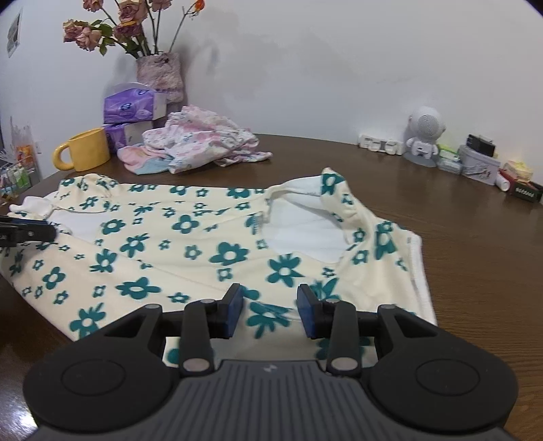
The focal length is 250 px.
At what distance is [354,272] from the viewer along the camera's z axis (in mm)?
181

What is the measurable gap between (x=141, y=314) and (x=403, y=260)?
6.89 inches

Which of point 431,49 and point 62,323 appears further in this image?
point 431,49

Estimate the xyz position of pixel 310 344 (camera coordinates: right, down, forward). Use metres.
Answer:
(0.022, 0.064, 0.132)

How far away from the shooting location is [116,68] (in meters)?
0.644

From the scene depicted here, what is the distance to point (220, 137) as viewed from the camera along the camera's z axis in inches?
15.49

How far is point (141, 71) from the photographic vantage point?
0.503 metres

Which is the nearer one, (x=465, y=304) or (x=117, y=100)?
(x=465, y=304)

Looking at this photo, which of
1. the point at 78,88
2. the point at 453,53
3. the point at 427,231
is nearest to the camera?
the point at 427,231

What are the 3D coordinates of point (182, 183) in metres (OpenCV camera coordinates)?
(-0.129, -0.068, 0.350)

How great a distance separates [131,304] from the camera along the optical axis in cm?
15.2

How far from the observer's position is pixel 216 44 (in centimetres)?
53.5

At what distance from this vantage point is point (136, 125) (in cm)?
49.9

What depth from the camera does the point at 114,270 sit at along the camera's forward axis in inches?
7.09

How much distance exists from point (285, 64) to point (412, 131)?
1.119 ft

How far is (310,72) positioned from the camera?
1.706ft

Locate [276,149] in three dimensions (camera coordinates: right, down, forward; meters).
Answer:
(0.010, -0.164, 0.497)

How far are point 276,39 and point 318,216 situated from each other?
0.512 m

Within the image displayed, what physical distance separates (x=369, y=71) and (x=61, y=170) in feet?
2.569

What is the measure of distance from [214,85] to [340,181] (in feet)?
1.827

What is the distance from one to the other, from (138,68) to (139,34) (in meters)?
0.101

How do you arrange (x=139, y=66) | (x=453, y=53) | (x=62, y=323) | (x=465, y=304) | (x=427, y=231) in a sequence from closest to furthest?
(x=62, y=323) < (x=465, y=304) < (x=427, y=231) < (x=453, y=53) < (x=139, y=66)
